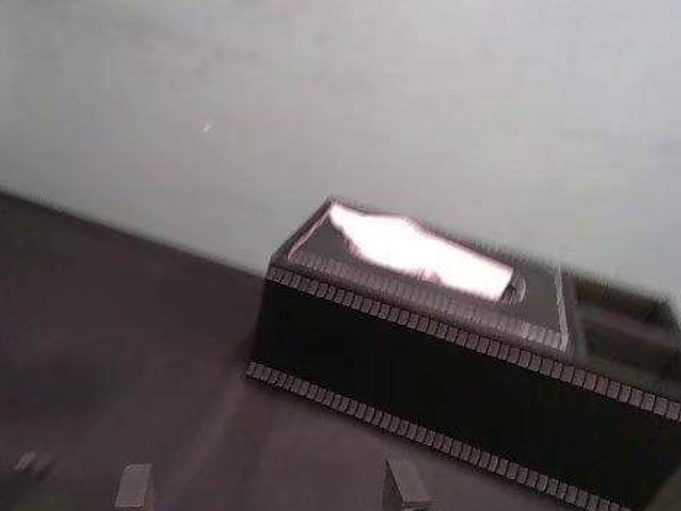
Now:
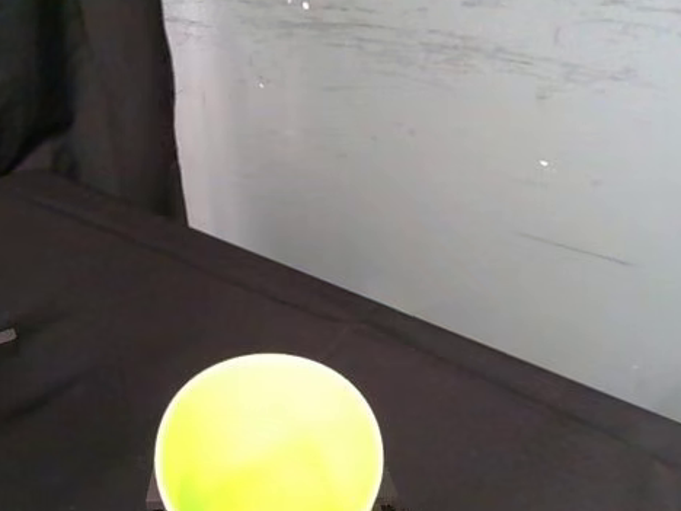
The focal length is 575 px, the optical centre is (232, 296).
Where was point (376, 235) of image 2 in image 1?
[82, 194]
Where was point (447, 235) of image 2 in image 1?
[141, 190]
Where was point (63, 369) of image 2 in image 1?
out of view
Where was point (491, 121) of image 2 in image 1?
[168, 88]
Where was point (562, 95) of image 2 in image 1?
[216, 68]
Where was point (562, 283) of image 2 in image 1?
[227, 227]
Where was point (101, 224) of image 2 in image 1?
out of view
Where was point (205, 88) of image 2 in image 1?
out of view
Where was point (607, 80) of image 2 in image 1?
[244, 59]
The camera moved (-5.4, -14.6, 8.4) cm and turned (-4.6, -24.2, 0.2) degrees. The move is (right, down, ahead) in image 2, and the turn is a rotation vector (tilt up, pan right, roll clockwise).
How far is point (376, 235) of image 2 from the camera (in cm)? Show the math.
In image 1: (82, 194)
Lens distortion: small
Corrected for the turn = (82, 194) rotated by (4.6, 24.2, -0.2) degrees = (328, 147)
Disparity in y = 147 − 235 = -88 px
Pixels from centre = 147 − 296 = -149 px
Depth = (focal length × move down − pixels from centre × move ahead) / disparity = (575 × (-14.6) − (-149) × 8.4) / (-88) = (-8395 − (-1251.6)) / (-88) = -7143.4 / (-88) = 81.2 cm
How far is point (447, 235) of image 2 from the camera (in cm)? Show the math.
In image 1: (141, 190)
Lens distortion: small
Corrected for the turn = (141, 190) rotated by (4.6, 24.2, -0.2) degrees = (389, 138)
Disparity in y = 138 − 235 = -97 px
Pixels from centre = 138 − 296 = -158 px
Depth = (focal length × move down − pixels from centre × move ahead) / disparity = (575 × (-14.6) − (-158) × 8.4) / (-97) = (-8395 − (-1327.2)) / (-97) = -7067.8 / (-97) = 72.9 cm
